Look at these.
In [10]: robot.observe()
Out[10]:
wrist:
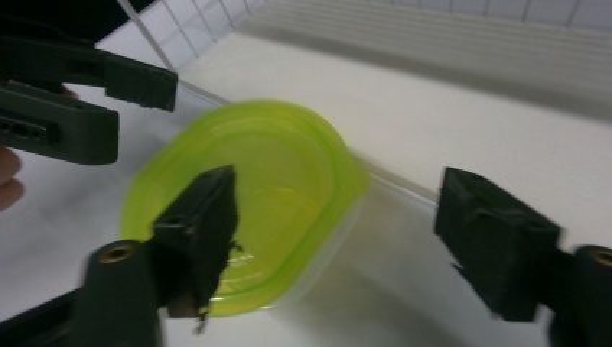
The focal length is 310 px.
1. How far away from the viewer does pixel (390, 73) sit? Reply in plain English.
I'd say 223 millimetres.
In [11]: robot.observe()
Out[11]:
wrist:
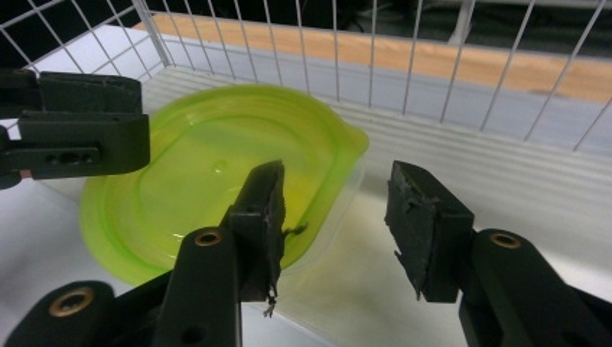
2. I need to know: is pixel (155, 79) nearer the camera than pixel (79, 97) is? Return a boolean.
false
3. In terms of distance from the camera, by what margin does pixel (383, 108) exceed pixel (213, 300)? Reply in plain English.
182 millimetres, approximately.
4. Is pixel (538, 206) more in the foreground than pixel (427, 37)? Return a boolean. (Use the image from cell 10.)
true
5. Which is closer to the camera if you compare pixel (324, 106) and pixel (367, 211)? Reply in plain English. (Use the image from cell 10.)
Pixel (367, 211), by the look of it.
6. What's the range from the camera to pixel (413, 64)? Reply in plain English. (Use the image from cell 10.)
222 millimetres.
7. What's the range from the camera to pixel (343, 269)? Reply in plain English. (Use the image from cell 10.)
Maybe 167 millimetres.
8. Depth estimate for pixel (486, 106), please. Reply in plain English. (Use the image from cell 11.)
That's 228 millimetres.
